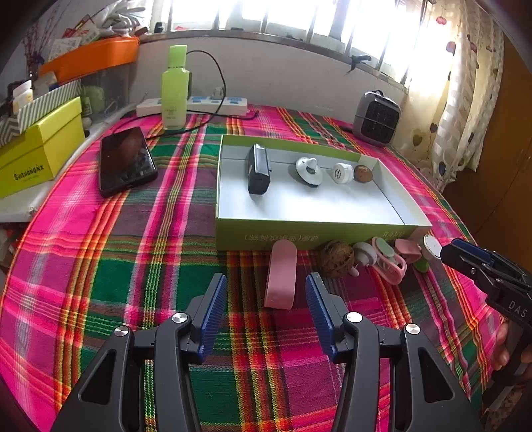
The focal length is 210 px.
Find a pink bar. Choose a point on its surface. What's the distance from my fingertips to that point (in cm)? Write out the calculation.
Where the fingertips would meet: at (265, 279), depth ≈ 13.1 cm
Pink bar: at (281, 274), depth ≈ 13.1 cm
Ahead = object depth − fingertip depth = 13.1 − 13.1 = 0.0 cm
Right of the fingertips ≈ 1.0 cm
Down from the fingertips ≈ -0.3 cm
Distance = √(ahead² + right² + down²) = √(0.0² + 1.0² + (-0.3)²) = 1.0 cm
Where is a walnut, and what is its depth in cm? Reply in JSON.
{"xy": [336, 259], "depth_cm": 14.6}
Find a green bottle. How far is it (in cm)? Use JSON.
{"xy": [174, 89], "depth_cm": 25.5}
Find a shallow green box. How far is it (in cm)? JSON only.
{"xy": [316, 232], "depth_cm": 15.6}
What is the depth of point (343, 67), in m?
0.478
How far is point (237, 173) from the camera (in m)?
0.233
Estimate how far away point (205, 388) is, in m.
0.090
